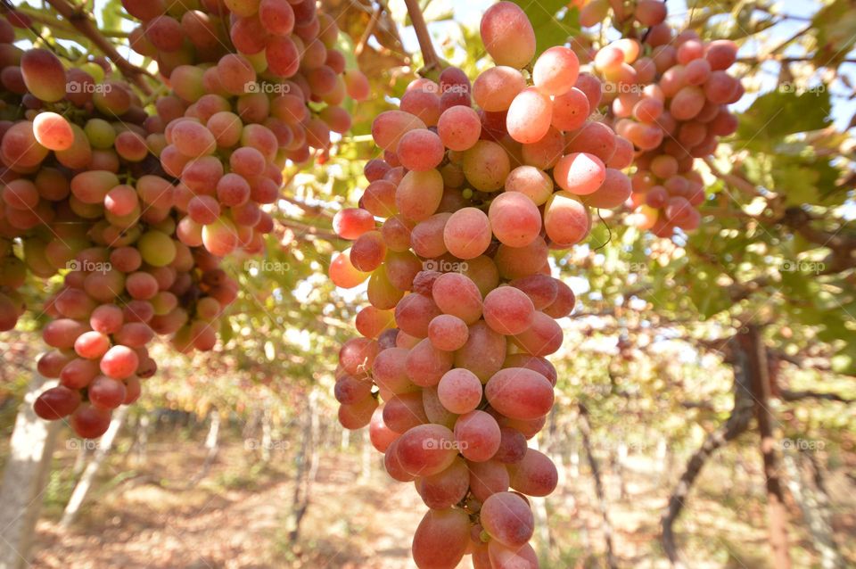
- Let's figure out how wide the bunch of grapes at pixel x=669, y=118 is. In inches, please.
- The span of the bunch of grapes at pixel x=669, y=118 from edge to edge is 4.9 in.
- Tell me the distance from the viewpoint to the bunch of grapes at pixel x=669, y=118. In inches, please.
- Seen from the camera, the bunch of grapes at pixel x=669, y=118 lies at a depth of 22.5 in.
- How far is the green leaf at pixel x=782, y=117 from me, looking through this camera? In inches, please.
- From the lens, the green leaf at pixel x=782, y=117 is about 25.4 in away.
